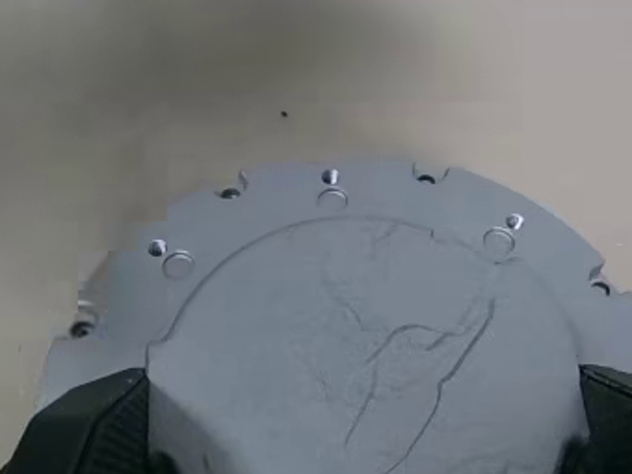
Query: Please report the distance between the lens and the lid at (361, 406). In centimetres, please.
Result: 9.2 centimetres
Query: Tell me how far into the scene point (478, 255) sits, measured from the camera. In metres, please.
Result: 0.106 metres
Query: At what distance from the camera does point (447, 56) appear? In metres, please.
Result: 0.178 metres
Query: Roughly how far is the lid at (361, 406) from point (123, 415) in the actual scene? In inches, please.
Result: 1.2 inches
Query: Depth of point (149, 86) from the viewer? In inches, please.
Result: 6.6 inches
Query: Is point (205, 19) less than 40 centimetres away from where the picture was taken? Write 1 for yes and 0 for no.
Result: 1
